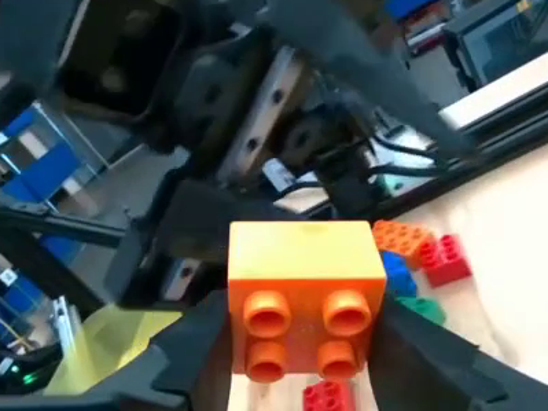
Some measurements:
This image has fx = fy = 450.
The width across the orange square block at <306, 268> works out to 31 millimetres.
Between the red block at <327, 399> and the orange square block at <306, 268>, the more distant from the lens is the red block.
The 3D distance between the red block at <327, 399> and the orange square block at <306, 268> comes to 237 millimetres.
